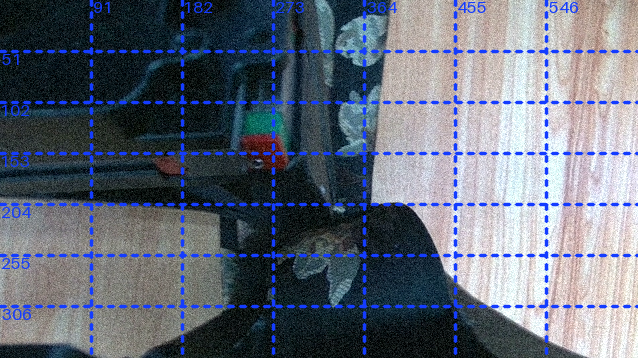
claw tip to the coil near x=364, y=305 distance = 50 mm
